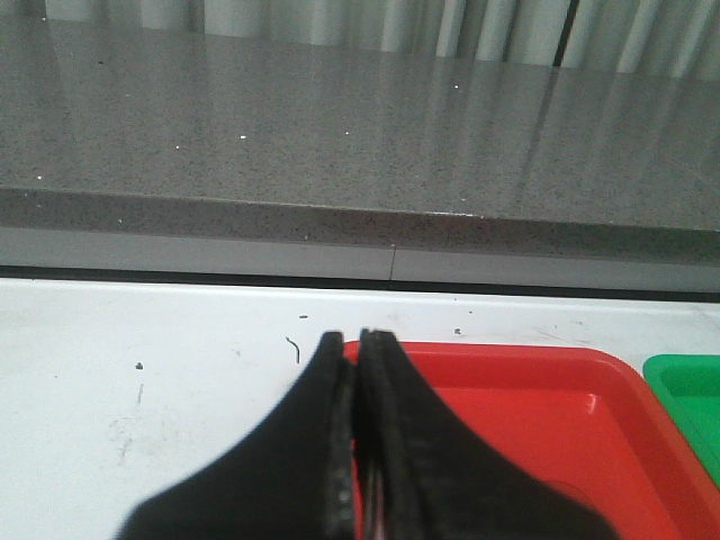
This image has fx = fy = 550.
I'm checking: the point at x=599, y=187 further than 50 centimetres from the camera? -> Yes
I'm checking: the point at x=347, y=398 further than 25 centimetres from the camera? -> No
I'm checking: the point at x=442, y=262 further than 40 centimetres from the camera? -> Yes
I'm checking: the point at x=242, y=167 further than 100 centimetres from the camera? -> No
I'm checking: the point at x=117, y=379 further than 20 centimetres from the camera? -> Yes
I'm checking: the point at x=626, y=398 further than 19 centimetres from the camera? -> Yes
